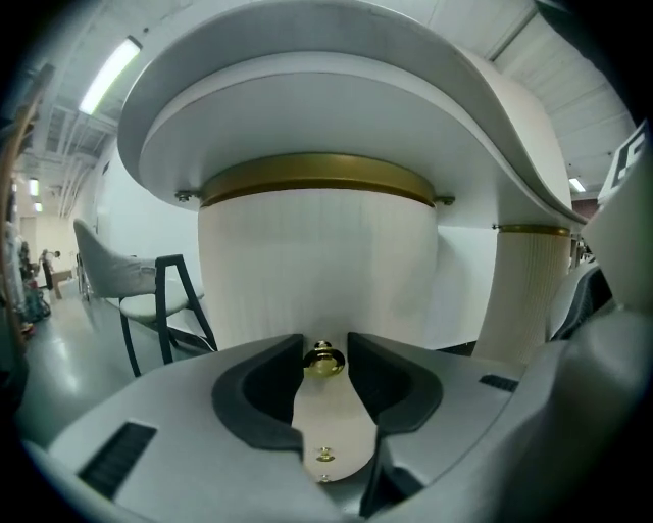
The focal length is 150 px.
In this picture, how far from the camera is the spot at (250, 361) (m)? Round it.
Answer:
Depth: 0.06 m.
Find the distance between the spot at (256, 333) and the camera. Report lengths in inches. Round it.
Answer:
That's 4 in.
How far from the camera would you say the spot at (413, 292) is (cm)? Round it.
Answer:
About 12 cm from the camera.
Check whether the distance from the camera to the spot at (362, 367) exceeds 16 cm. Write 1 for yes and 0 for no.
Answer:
0
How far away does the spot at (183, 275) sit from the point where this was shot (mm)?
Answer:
Approximately 494 mm.
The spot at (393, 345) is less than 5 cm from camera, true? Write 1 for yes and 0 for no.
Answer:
0
